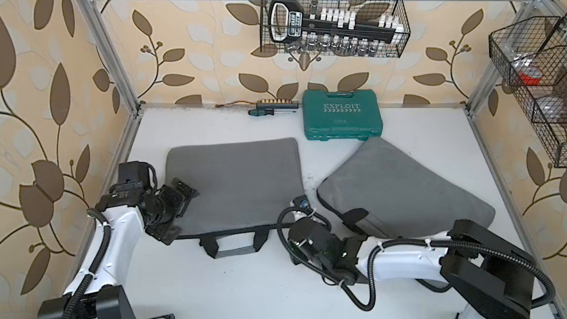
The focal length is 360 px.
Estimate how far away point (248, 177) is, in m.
1.011
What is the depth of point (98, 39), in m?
1.032
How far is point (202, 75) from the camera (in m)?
1.180
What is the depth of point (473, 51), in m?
1.103
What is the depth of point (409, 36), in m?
0.848
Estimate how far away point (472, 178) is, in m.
1.040
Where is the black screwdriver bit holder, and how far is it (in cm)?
(264, 108), 121.4 cm
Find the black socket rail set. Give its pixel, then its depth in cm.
(289, 19), 85.5 cm
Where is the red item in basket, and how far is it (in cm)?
(531, 76), 82.4 cm
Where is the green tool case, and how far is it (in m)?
(354, 116), 1.148 m
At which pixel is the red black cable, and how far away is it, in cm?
(251, 102), 125.1 cm
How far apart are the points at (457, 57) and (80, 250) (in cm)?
123.8
